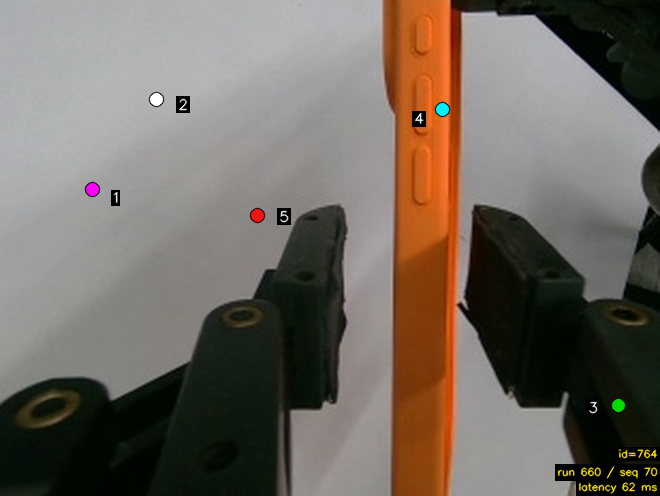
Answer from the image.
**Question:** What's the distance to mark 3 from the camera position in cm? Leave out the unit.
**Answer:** 5.7

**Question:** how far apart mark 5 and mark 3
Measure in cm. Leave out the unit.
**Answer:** 18.8

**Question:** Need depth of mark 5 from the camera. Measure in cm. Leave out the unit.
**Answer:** 22.7

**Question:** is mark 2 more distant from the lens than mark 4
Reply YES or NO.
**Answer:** YES

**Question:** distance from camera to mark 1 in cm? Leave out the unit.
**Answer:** 20.4

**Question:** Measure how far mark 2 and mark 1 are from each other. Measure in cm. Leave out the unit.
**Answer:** 5.8

